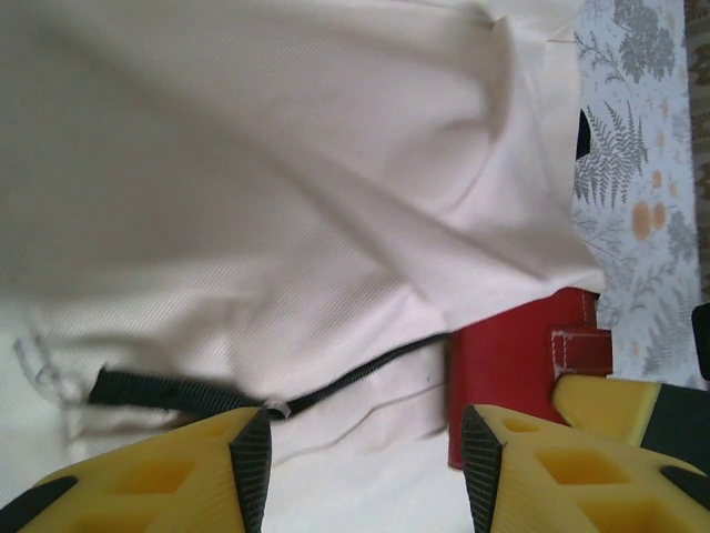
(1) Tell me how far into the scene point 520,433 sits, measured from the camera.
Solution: 3.0 inches
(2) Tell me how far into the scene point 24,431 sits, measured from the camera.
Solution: 5.0 inches
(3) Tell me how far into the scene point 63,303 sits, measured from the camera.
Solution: 4.7 inches
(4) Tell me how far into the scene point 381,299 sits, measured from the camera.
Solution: 5.5 inches
